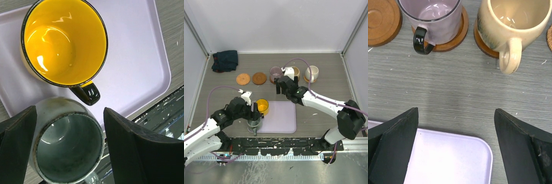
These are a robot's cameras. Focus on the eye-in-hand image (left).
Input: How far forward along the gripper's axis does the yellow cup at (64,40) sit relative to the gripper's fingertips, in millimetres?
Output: 117
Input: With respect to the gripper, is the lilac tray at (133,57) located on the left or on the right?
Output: right
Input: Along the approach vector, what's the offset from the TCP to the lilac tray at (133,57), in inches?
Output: 5.9
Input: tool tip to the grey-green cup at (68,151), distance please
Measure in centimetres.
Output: 9.1
